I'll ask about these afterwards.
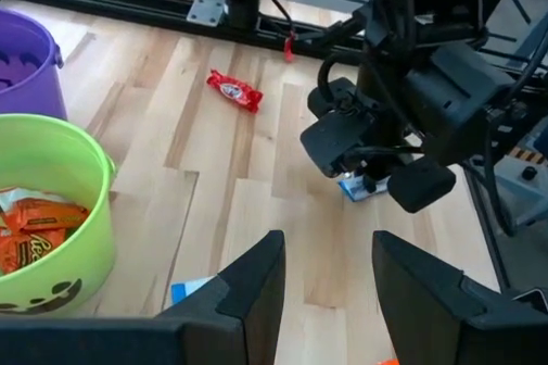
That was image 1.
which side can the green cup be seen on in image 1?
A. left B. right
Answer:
A
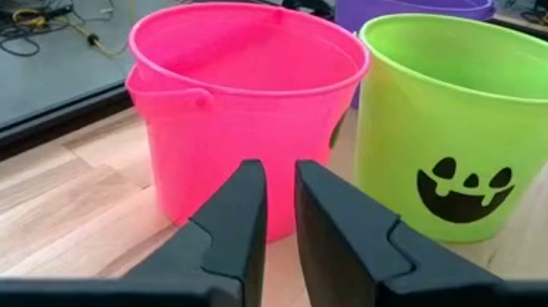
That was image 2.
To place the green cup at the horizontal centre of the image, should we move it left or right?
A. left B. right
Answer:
A
